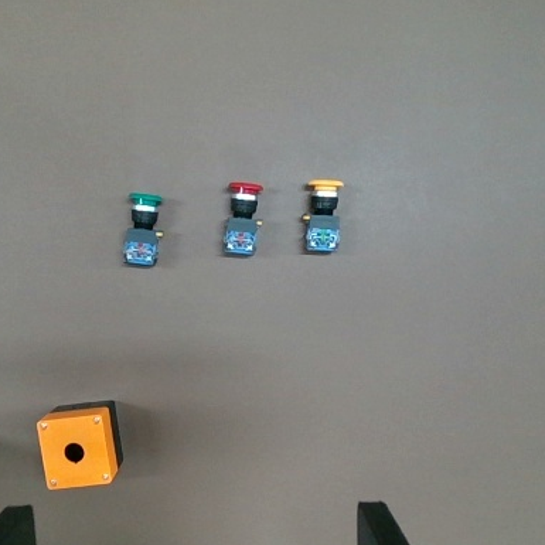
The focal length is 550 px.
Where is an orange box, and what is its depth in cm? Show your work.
Location: (79, 432)
Endpoints: (74, 405), (86, 486)
Apparent size = √((86 - 74)² + (486 - 405)²) = 82 px
Real size ≈ 9.0 cm
Depth = focal length × real size / apparent size = 550 × 9.0 / 82 = 60.4 cm
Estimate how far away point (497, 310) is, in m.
0.630
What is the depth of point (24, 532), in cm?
14.3
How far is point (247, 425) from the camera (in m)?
0.649
